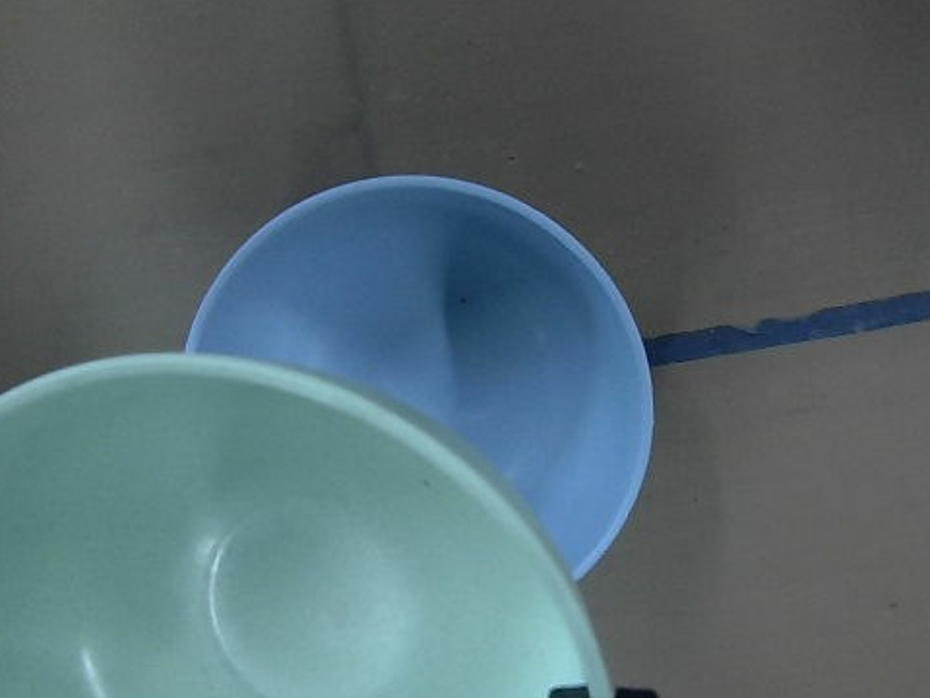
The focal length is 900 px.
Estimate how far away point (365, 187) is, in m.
0.243
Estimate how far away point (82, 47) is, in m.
0.287
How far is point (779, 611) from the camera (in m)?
0.334
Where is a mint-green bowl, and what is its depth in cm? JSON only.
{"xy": [237, 623], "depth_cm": 20.2}
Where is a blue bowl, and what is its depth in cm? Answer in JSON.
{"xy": [427, 289], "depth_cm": 29.3}
